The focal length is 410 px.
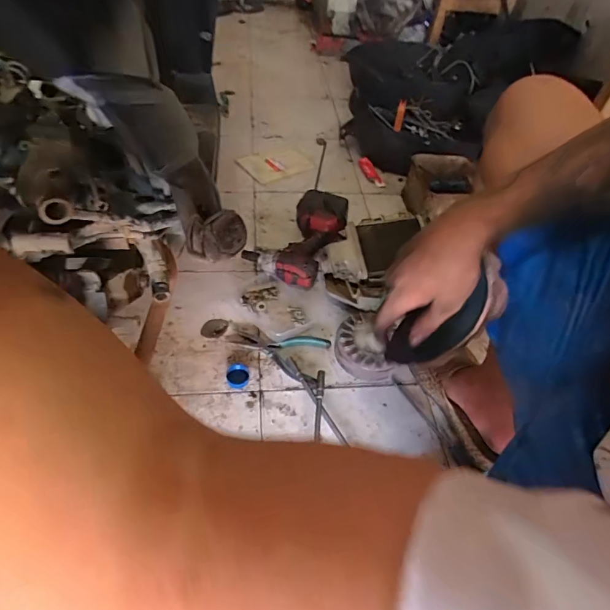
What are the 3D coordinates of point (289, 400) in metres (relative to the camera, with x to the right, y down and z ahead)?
(-0.027, 0.166, 0.717)

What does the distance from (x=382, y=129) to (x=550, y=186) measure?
1.02m

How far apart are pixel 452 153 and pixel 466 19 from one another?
1.47 meters

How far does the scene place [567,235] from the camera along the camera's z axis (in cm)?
44.4

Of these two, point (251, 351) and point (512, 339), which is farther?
point (251, 351)

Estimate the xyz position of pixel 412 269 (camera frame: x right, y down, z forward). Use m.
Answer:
(0.104, -0.034, 0.398)

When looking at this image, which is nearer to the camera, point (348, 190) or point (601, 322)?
point (601, 322)

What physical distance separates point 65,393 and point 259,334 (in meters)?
0.71

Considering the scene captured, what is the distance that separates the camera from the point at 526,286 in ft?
1.56

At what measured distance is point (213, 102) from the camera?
2.924 ft

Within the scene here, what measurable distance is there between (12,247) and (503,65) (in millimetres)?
2004

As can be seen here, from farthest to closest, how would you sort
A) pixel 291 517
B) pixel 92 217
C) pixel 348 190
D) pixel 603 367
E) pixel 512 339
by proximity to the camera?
pixel 348 190 → pixel 512 339 → pixel 92 217 → pixel 603 367 → pixel 291 517

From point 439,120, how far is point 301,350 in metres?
1.02

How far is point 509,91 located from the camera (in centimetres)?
53.5

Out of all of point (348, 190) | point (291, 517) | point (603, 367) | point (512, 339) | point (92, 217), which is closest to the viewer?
point (291, 517)

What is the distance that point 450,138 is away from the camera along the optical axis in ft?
4.00

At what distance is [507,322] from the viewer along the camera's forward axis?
1.646ft

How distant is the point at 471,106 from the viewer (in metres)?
1.44

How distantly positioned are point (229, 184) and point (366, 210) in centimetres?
38.7

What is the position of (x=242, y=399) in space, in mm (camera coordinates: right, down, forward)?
(-108, 162, 710)

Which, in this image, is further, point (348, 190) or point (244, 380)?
point (348, 190)

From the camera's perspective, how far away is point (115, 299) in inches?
21.69

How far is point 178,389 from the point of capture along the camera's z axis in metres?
0.71
